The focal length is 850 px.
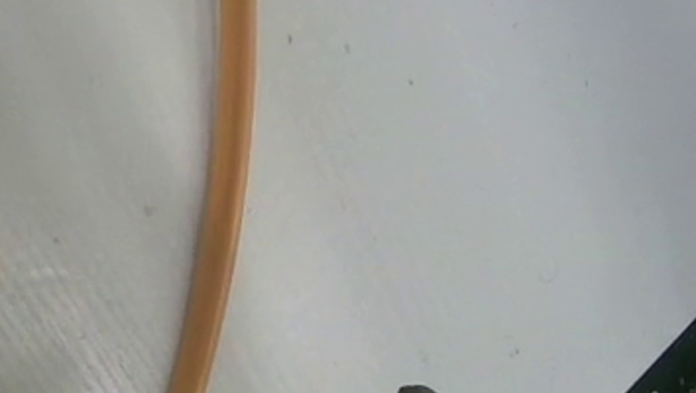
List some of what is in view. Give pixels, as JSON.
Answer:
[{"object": "orange hanger", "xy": [229, 219]}]

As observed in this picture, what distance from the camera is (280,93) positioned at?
0.254m

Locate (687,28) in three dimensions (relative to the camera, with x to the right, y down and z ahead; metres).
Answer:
(0.133, -0.066, 0.378)

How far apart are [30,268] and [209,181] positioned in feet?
0.185

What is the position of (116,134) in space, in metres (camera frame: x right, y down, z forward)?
(-0.061, -0.016, 0.221)

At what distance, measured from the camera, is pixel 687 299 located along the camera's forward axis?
0.360m

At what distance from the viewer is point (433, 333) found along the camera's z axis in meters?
0.278

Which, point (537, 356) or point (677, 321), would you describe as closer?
point (537, 356)

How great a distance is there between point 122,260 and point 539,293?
0.157 m

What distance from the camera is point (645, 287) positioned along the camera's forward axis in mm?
345

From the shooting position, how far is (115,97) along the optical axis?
222 millimetres

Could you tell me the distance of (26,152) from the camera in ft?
0.673

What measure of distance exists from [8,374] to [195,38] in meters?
0.105

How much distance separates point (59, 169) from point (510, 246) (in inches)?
6.30

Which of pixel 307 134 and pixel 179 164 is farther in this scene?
pixel 307 134

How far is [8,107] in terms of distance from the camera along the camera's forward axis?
0.204 metres

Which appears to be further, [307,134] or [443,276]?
[443,276]

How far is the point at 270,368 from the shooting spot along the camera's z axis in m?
0.240
